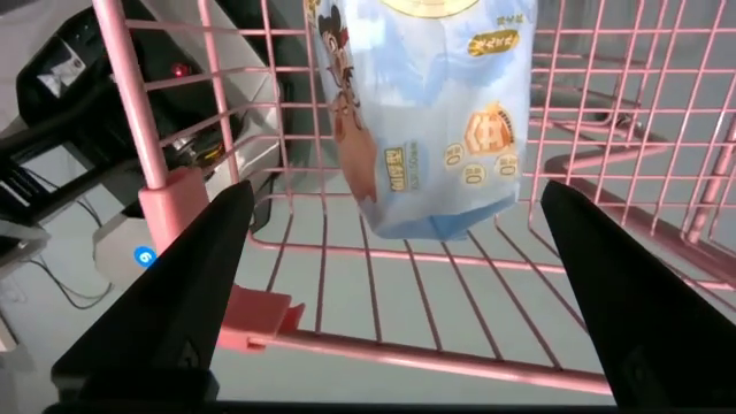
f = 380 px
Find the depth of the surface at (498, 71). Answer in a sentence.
Seen from the camera, the surface at (498, 71) lies at a depth of 136 millimeters.

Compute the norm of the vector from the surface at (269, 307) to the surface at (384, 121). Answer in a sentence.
In the real scene, the surface at (269, 307) and the surface at (384, 121) are separated by 106 millimeters, point to point.

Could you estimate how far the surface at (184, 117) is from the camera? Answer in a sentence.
The distance between the lens and the surface at (184, 117) is 653 millimeters.

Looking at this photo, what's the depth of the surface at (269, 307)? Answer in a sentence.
From where the picture was taken, the surface at (269, 307) is about 185 millimeters away.

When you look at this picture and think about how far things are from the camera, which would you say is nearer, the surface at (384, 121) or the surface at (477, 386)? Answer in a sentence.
Looking at the surface at (384, 121) and the surface at (477, 386), the camera sits closer to the surface at (384, 121).

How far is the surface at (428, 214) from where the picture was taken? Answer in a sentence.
Measured from the camera, the surface at (428, 214) is 157 millimeters away.

